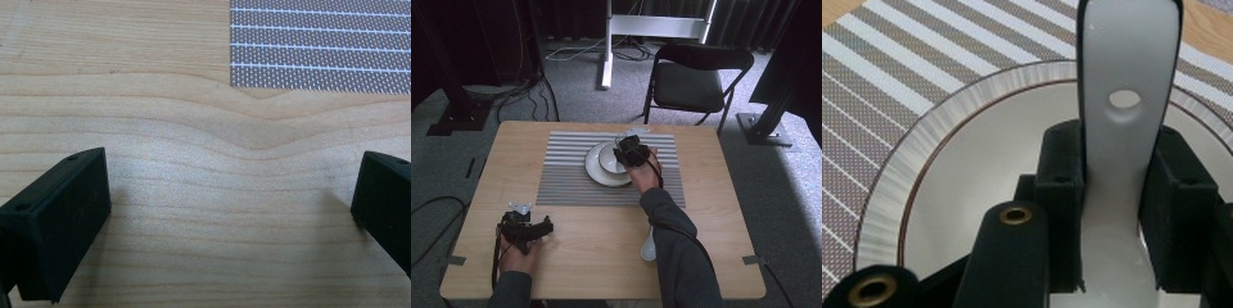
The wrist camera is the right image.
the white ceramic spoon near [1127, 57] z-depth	3.0 in
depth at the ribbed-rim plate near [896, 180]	7.4 in
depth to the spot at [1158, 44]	2.9 in
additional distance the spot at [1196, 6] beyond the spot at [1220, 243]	8.4 in
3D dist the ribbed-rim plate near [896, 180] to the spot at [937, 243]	2.7 in
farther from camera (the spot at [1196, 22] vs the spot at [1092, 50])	The spot at [1196, 22]
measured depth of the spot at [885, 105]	9.7 in
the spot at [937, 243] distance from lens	5.1 in
